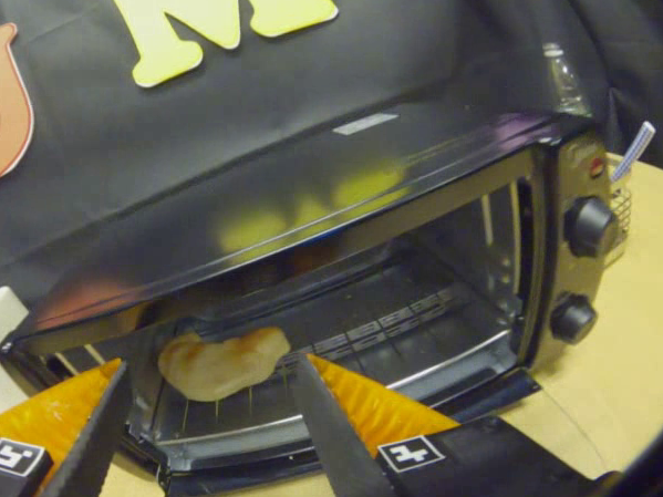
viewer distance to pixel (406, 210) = 138 mm
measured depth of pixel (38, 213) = 419 mm
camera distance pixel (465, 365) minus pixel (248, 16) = -200 mm
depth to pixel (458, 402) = 219 mm
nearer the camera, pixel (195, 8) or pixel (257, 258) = pixel (257, 258)
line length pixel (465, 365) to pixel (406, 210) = 166 mm
